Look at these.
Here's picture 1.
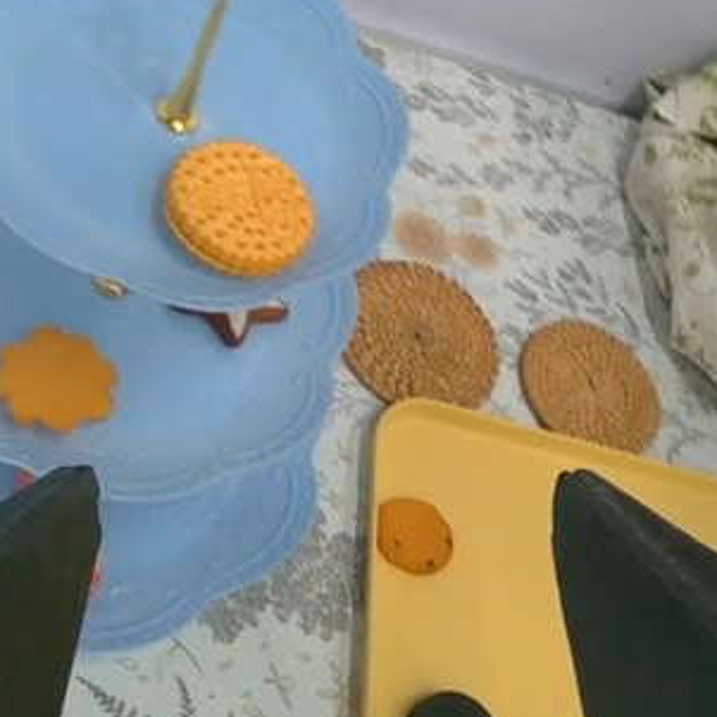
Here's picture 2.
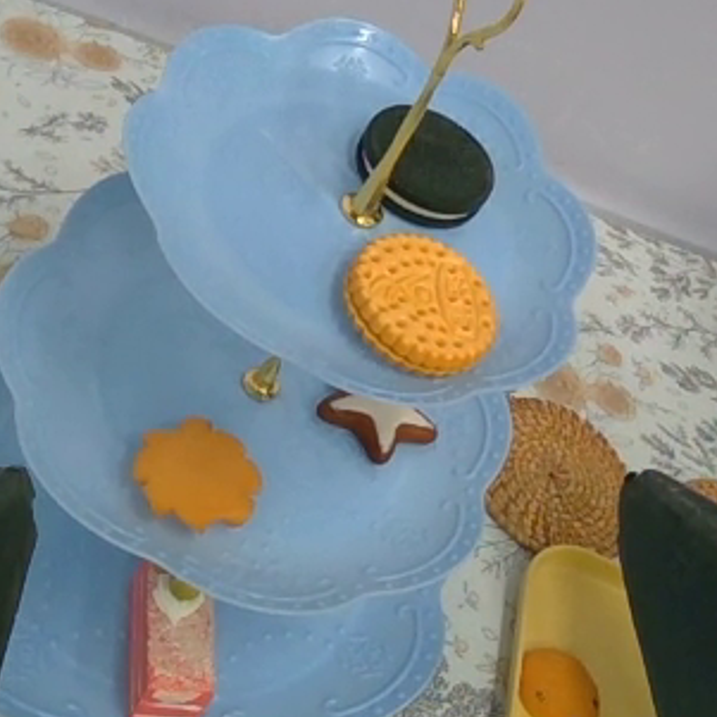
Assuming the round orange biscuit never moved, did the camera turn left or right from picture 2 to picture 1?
right
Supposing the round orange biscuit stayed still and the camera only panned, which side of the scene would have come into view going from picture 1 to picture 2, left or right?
left
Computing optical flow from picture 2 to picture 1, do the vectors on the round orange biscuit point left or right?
left
